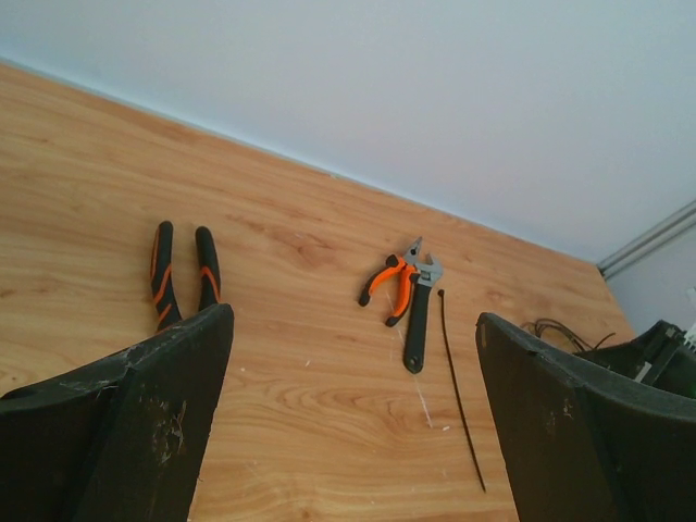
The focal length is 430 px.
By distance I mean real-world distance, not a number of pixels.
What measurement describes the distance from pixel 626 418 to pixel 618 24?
23.75 inches

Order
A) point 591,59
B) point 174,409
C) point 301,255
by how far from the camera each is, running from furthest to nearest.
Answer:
point 591,59 → point 301,255 → point 174,409

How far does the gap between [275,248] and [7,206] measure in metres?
0.240

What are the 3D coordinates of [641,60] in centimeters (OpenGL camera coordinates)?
(37.2, 26.6, -54.6)

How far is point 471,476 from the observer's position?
1.396 ft

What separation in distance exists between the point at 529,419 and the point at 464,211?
0.661m

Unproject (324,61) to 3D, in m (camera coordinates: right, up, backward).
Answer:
(-0.035, 0.240, -0.498)

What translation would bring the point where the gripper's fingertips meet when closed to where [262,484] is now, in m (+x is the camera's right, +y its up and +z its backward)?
(-0.070, -0.151, -0.177)

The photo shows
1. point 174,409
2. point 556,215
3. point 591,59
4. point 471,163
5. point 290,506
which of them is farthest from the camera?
point 556,215

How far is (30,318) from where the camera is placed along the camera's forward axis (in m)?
0.313

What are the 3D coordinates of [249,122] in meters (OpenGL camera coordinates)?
(-0.136, 0.185, -0.550)

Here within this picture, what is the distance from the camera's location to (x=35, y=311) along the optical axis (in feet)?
1.042

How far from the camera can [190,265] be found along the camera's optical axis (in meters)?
0.407

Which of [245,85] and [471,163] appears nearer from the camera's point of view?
[245,85]

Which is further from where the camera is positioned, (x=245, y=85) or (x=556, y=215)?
(x=556, y=215)

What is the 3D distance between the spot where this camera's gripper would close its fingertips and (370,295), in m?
0.345

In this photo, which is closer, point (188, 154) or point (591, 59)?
point (188, 154)

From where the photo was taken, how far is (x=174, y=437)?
0.104 metres

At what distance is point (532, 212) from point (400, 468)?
0.543 metres

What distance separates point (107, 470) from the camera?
0.251ft

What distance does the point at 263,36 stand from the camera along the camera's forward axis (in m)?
0.468

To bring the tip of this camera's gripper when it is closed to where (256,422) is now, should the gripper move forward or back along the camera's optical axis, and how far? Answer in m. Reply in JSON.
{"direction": "forward", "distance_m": 0.202}

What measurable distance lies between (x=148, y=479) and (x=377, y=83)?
1.706 feet

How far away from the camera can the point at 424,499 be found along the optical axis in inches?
15.20

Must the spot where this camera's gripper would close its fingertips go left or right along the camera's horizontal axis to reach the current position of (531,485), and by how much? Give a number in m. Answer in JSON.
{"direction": "right", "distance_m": 0.043}

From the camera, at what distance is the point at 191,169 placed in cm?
48.2
